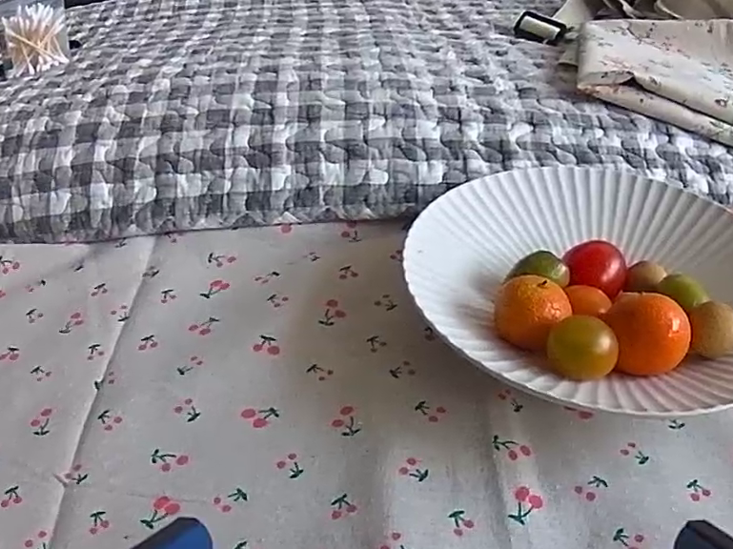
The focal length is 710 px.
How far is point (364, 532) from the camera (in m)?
0.28
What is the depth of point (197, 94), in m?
0.46
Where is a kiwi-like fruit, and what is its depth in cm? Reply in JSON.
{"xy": [715, 329], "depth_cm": 32.5}
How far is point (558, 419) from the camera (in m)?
0.33
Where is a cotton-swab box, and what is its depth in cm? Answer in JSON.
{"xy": [30, 33], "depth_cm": 52.1}
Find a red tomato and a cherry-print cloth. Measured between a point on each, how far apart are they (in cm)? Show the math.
Red tomato: at (596, 267), depth ≈ 36.8 cm
Cherry-print cloth: at (167, 462), depth ≈ 30.2 cm
Offset across the image ≈ 22.6 cm
Depth offset = 36.8 - 30.2 = 6.6 cm
Straight-line distance = sqrt(offset across the image^2 + depth offset^2) = sqrt(22.6^2 + 6.6^2) = 23.5 cm
